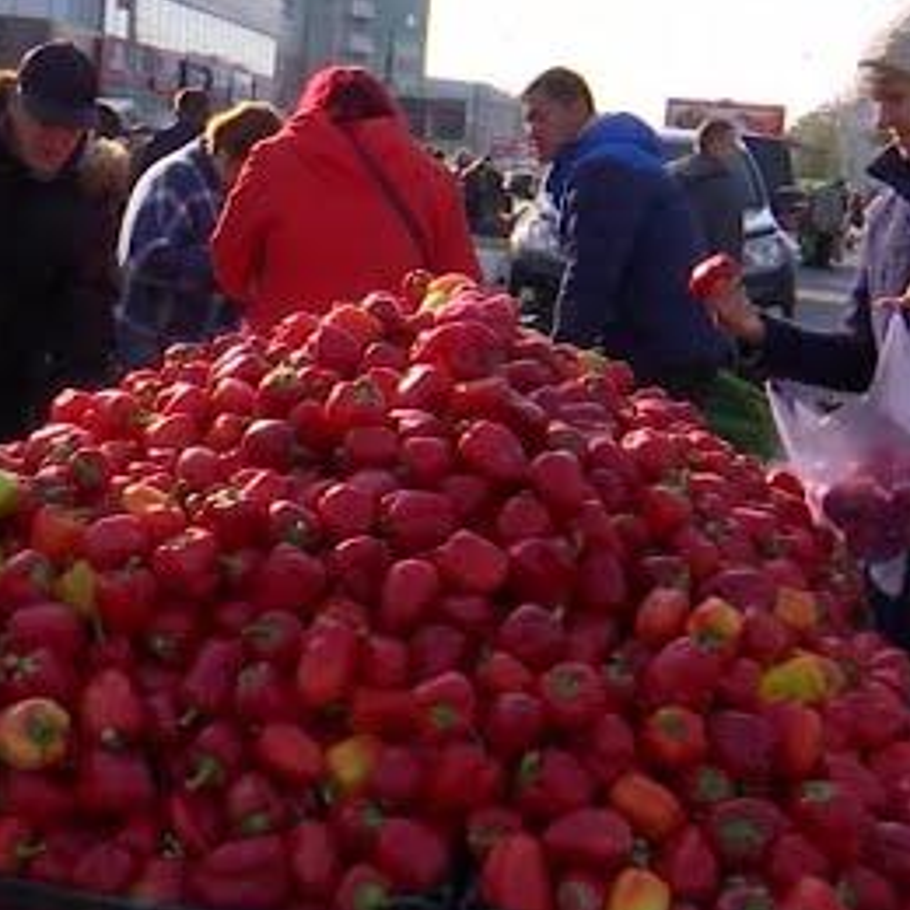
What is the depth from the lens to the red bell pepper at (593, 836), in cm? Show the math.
Opposite edges: (541, 841), (635, 841)
Real size across the view: about 11.9 cm
Apparent size = 635 - 541 = 94 px
Focal length: about 1850 px
Distance = focal length * real size / apparent size = 1850 * 11.9 / 94 = 234.2 cm
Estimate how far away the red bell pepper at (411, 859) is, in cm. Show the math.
Opposite edges: (371, 856), (451, 856)
Real size across the view: about 10.0 cm
Apparent size = 451 - 371 = 80 px
Distance = focal length * real size / apparent size = 1850 * 10.0 / 80 = 231.2 cm
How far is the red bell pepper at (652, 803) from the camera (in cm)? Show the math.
Opposite edges: (619, 777), (676, 835)
Real size across the view: about 10.5 cm
Apparent size = sqrt((676 - 619)^2 + (835 - 777)^2) = 81 px
Distance = focal length * real size / apparent size = 1850 * 10.5 / 81 = 239.8 cm
